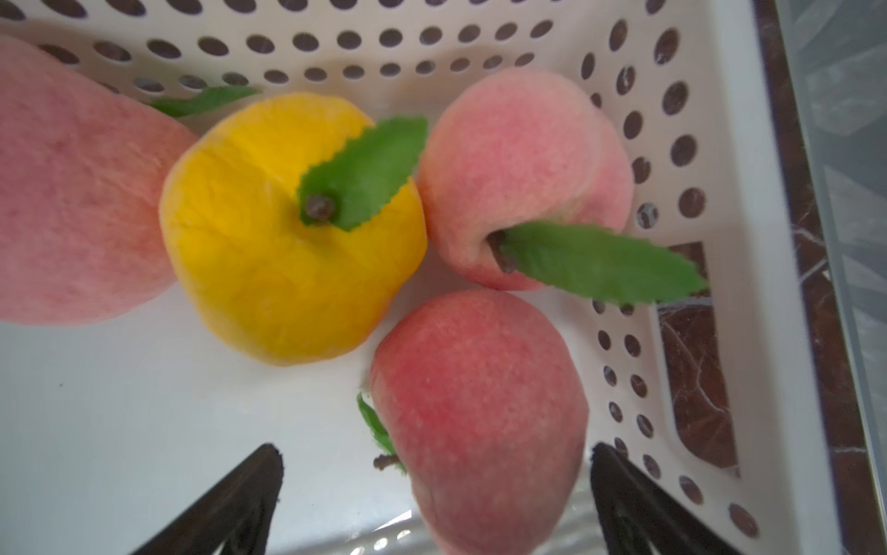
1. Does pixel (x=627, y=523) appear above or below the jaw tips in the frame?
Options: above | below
below
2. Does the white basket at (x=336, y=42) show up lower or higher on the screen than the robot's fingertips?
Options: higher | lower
higher
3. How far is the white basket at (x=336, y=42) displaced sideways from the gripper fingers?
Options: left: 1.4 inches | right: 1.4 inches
left: 1.4 inches
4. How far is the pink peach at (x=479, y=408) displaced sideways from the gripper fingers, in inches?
right: 0.5 inches
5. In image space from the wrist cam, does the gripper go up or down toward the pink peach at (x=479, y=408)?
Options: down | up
up
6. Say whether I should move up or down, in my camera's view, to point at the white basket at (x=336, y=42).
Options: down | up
up
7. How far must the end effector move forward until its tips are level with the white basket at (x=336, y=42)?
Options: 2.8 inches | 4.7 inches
2.8 inches
